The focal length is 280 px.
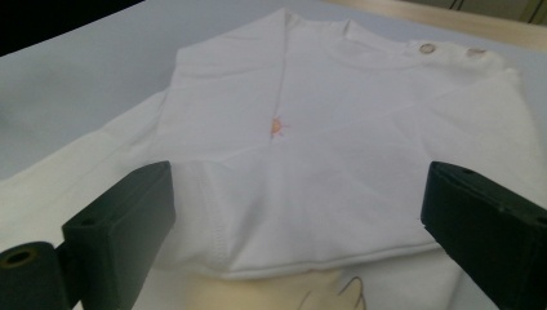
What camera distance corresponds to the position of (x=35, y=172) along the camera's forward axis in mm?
210

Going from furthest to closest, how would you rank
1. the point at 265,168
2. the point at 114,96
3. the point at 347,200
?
the point at 114,96, the point at 265,168, the point at 347,200

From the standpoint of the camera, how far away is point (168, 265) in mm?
151

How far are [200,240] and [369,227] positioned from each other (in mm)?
95

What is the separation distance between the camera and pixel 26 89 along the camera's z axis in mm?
302

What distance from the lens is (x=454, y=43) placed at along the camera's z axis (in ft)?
0.89

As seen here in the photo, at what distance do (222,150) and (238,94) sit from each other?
0.214ft

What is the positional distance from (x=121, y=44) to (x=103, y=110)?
13.7cm

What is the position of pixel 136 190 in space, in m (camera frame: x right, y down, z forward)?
(-0.037, 0.010, 0.076)

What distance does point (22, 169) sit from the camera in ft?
0.72

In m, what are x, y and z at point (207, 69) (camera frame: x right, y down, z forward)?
(-0.065, -0.084, 0.275)

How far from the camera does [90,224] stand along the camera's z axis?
6.2cm

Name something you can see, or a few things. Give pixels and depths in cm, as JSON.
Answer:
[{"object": "folded sleeve cuff", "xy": [199, 218], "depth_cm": 16.5}]

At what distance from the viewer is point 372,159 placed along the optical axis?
0.612 feet

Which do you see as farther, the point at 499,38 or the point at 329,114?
the point at 499,38

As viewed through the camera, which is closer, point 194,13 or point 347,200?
point 347,200

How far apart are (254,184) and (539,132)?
7.60 inches

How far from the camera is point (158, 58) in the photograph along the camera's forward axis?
0.32 meters
